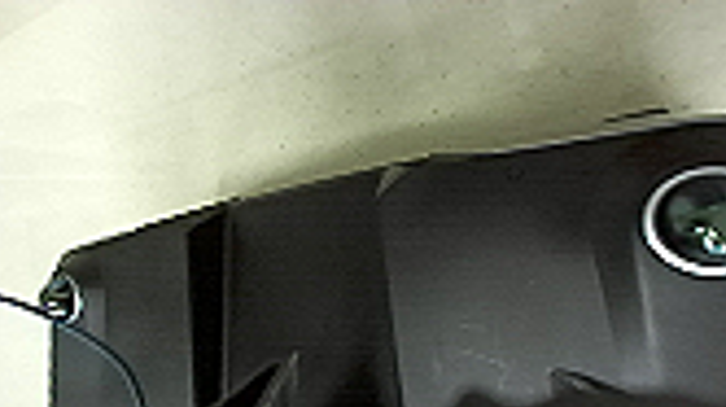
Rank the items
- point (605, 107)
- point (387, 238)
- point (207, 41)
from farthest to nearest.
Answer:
point (207, 41) → point (605, 107) → point (387, 238)

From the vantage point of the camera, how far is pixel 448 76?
529 mm

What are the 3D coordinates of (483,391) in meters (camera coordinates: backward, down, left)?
(-0.238, 0.114, -0.073)

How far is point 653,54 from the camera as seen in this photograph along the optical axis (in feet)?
1.436

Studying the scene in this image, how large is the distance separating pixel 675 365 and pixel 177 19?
827mm

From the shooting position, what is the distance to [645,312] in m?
0.205

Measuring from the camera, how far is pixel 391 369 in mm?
296

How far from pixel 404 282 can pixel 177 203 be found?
60.3 cm

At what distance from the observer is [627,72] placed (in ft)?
1.469

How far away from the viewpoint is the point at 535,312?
229mm

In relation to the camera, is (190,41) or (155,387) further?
(190,41)

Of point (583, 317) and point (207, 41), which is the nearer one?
point (583, 317)

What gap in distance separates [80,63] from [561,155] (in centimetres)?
96.4

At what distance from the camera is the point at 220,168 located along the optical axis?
2.262 feet

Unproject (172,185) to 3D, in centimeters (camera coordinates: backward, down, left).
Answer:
(-73.8, -3.3, 35.5)

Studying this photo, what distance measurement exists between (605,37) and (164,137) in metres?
0.717

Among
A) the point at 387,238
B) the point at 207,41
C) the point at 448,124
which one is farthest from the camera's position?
the point at 207,41

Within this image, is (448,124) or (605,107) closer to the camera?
(605,107)

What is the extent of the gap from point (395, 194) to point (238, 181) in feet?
1.534

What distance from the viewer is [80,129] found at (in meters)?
0.838

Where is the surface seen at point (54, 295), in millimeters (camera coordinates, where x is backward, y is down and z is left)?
(-406, 95, 319)

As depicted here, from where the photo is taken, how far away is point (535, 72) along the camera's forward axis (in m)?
0.487

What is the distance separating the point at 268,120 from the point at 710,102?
0.569 metres
